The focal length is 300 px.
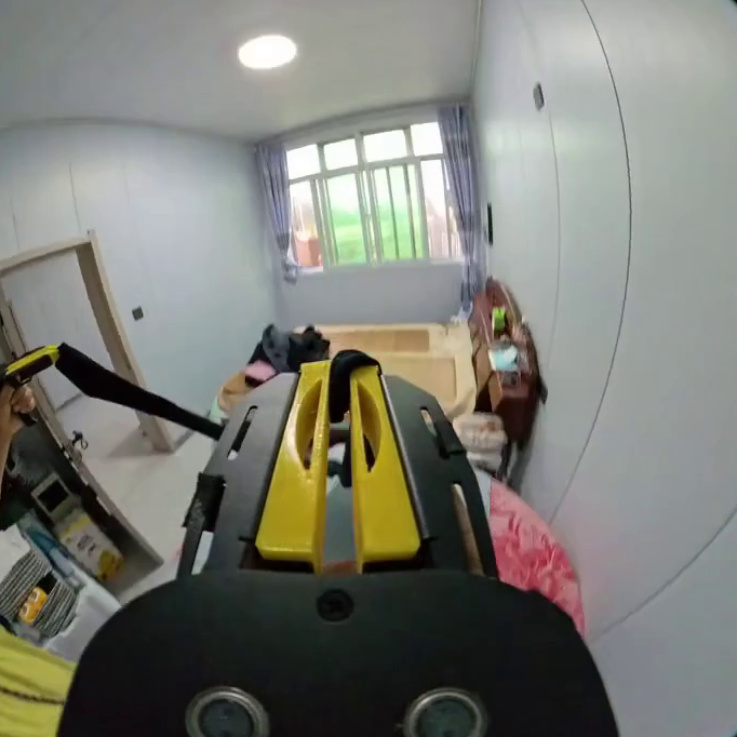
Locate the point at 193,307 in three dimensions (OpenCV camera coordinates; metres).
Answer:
(-1.903, -0.690, 2.908)

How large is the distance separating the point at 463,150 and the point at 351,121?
144.8cm

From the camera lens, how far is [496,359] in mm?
1967

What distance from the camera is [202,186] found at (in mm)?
2761

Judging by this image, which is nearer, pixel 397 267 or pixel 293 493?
pixel 293 493

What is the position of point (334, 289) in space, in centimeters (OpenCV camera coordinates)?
(-46.2, -110.7, 407.3)

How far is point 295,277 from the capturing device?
415.8 cm

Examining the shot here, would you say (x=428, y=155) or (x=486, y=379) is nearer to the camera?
(x=486, y=379)

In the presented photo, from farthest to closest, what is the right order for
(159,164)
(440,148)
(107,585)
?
1. (440,148)
2. (159,164)
3. (107,585)

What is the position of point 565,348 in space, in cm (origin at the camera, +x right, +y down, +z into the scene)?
(92.0, -9.8, 124.0)

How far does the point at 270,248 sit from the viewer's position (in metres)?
4.03

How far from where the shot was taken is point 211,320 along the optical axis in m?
3.16

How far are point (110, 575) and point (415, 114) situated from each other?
5294mm

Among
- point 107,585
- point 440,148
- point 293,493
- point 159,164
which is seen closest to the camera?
point 293,493

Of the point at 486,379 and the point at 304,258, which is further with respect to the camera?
the point at 304,258

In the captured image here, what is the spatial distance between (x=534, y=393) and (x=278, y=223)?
389.1cm

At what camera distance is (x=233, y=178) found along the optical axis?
3.18 meters

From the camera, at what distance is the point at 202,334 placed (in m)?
3.05

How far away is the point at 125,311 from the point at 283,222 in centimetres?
255.6

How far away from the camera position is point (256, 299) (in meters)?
3.88

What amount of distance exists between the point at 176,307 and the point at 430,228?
3096mm

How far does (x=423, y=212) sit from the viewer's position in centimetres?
346.2

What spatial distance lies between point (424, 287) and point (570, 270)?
2688 mm
